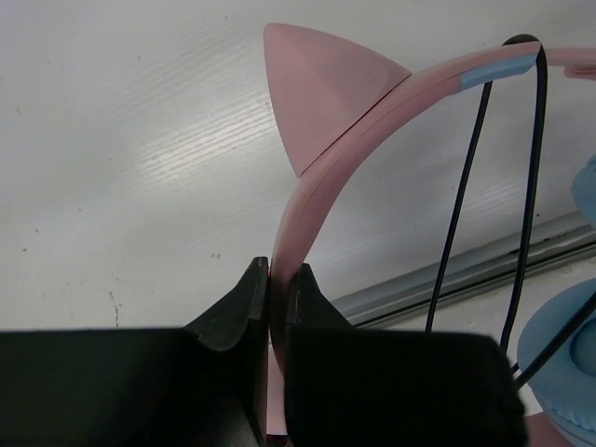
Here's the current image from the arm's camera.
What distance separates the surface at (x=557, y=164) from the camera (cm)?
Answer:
30
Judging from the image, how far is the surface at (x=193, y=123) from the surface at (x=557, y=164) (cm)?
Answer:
31
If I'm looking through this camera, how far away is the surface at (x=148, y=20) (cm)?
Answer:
29
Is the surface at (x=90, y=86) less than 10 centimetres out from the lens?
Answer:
no
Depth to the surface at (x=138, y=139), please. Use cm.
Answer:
31
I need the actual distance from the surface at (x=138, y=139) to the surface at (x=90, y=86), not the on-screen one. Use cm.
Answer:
6
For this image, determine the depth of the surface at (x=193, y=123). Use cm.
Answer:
31
